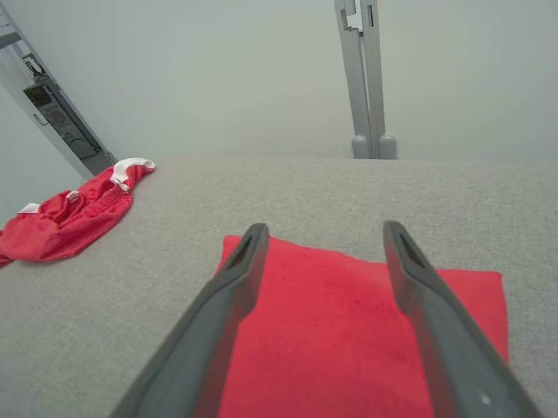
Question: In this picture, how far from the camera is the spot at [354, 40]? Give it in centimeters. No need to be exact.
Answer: 55 cm, roughly.

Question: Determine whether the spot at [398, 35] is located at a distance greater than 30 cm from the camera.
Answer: Yes.

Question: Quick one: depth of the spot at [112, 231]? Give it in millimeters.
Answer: About 415 mm from the camera.

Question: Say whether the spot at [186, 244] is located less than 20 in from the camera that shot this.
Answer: Yes.

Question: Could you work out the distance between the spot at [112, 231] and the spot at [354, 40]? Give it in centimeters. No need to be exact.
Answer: They're about 54 cm apart.

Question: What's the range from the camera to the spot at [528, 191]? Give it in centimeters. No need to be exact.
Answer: Its depth is about 25 cm.

